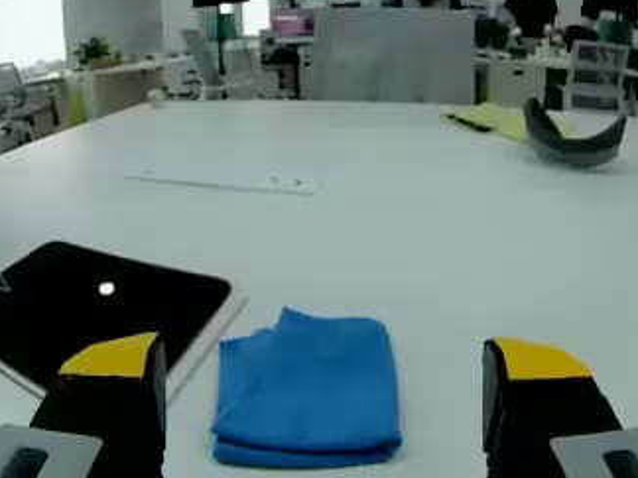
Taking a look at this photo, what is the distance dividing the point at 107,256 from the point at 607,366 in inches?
16.37

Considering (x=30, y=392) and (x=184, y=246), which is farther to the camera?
(x=184, y=246)

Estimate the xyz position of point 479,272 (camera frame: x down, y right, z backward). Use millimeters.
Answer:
(32, 134, -331)

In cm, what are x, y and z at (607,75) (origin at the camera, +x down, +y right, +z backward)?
(-103.8, 207.9, -225.3)

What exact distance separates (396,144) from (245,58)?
4.20m

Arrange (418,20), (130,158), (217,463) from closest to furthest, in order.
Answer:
(217,463) → (130,158) → (418,20)

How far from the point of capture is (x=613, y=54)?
2.13 meters

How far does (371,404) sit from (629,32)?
4299 mm

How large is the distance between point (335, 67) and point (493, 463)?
1109 mm

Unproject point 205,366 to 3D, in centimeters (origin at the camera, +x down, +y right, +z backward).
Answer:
(8.4, -7.0, -24.9)

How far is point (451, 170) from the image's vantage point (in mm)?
551

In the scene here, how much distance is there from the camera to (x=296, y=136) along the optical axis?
2.446ft

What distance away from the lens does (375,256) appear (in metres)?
0.37

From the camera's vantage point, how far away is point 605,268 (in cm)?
30.9

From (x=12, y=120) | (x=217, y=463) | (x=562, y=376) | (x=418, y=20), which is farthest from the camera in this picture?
(x=12, y=120)

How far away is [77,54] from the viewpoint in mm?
3547

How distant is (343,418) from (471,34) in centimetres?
105.8

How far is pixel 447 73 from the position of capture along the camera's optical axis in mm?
992

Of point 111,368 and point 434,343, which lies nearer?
point 111,368

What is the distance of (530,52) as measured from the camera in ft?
9.28

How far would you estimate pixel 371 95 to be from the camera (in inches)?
41.41

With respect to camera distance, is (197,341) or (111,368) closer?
(111,368)

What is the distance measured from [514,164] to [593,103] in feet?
8.61
